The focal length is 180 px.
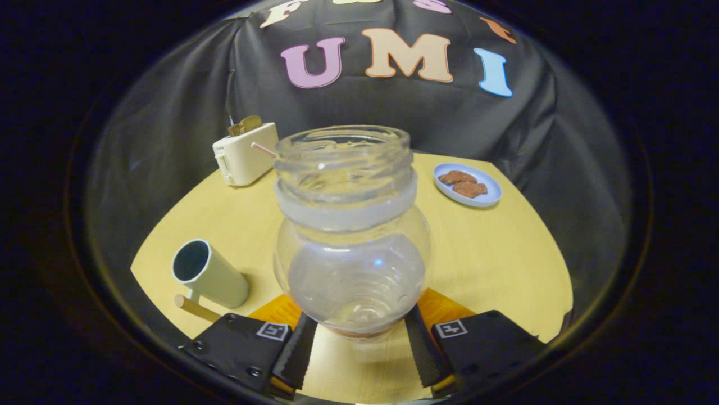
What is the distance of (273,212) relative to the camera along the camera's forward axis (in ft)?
1.244

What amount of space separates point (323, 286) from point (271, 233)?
29.4cm

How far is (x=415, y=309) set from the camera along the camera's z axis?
96mm

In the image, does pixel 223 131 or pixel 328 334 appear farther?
pixel 223 131

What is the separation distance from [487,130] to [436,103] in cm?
24.8

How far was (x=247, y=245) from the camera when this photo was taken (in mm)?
293

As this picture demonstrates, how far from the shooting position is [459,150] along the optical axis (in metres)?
0.672

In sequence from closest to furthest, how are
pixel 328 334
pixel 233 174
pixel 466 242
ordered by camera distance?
pixel 328 334 < pixel 466 242 < pixel 233 174

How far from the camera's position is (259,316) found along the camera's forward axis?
3.10 inches

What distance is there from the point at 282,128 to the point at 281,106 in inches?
5.40

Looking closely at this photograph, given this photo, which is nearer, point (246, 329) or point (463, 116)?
point (246, 329)

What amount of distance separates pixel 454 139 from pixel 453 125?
0.221 feet

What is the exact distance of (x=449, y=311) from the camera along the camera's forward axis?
0.282 ft

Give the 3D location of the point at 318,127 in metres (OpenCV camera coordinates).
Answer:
(-0.208, -0.425, 0.743)

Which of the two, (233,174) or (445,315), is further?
(233,174)

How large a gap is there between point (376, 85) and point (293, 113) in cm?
40.8

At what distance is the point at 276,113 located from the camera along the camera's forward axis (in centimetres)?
71.6

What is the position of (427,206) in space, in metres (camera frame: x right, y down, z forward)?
(0.142, -0.009, 0.394)

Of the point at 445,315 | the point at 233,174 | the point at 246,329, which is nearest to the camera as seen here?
the point at 246,329

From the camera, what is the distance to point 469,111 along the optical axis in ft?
1.794

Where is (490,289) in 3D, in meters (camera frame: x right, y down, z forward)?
(0.195, 0.142, 0.207)

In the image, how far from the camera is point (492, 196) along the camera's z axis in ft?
1.294

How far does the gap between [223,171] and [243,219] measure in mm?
241
